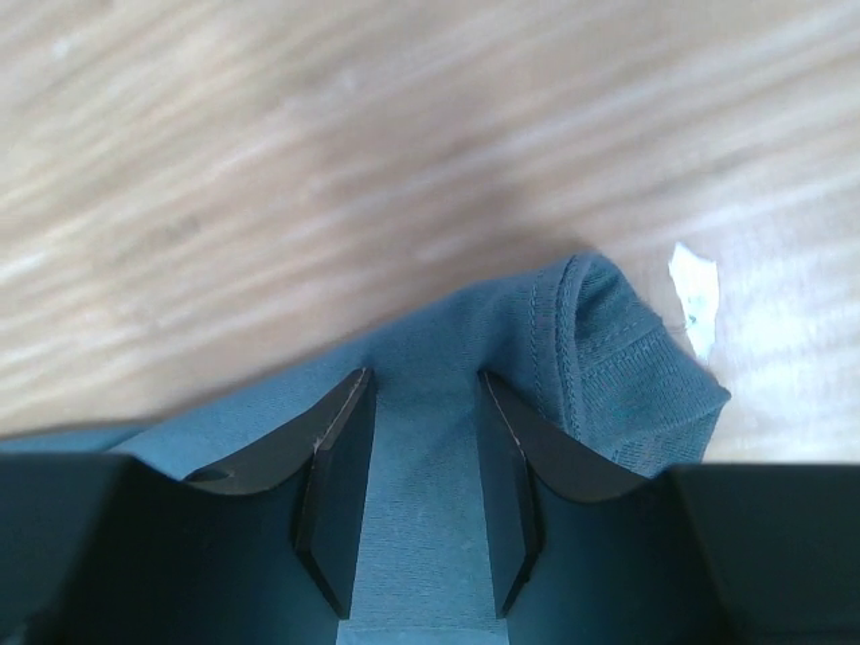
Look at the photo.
From fingertips to the cloth at pixel (x=566, y=329), what's the distance? [centimetres] 4
